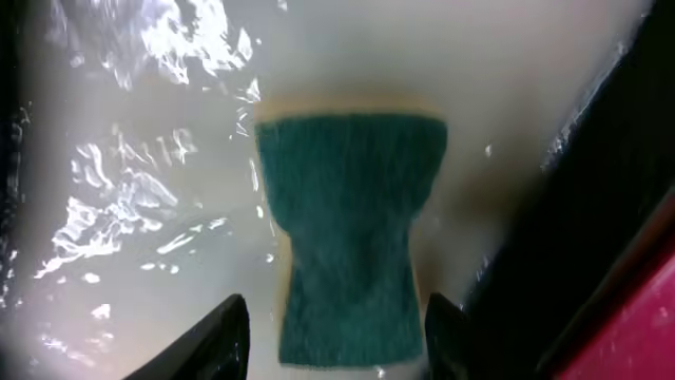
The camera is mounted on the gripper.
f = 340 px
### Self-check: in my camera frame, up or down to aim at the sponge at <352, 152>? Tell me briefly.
Up, as the camera sees it.

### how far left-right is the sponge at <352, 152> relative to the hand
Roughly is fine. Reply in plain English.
5mm to the right to line up with the sponge at <352, 152>.

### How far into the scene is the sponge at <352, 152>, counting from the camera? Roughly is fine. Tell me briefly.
99mm or so.

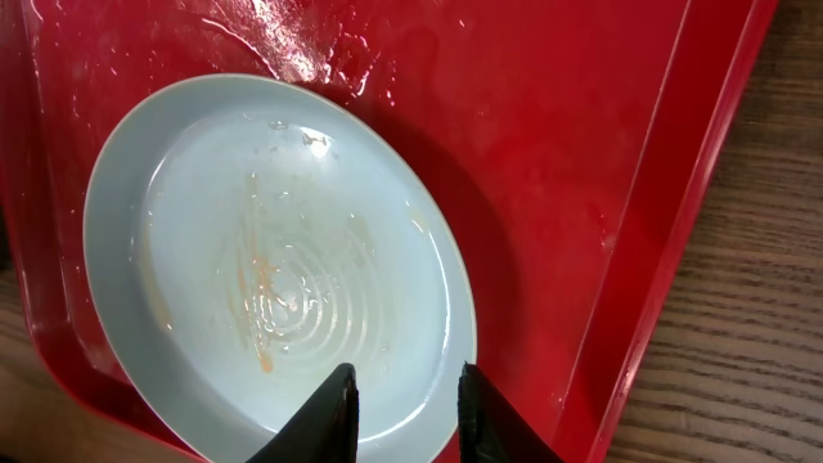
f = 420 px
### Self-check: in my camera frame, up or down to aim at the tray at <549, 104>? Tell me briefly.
Up, as the camera sees it.

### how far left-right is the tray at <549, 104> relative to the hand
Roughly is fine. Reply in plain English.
46mm to the right to line up with the tray at <549, 104>.

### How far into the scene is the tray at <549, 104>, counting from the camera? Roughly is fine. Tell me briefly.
135mm or so.

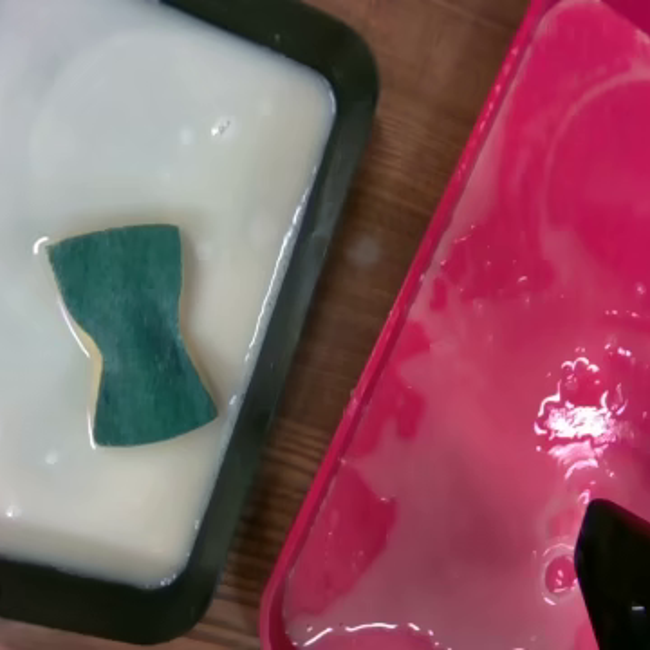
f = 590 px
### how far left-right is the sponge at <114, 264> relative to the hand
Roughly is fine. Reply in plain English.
76mm to the left to line up with the sponge at <114, 264>.

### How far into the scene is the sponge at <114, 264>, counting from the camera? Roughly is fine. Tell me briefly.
259mm or so.

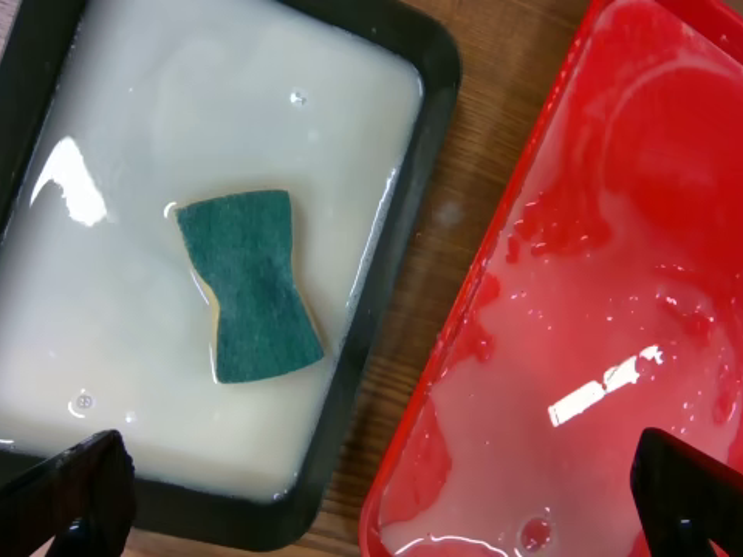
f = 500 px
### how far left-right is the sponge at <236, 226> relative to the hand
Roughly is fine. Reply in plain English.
76mm to the left to line up with the sponge at <236, 226>.

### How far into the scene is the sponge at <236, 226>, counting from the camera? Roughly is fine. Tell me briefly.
259mm or so.

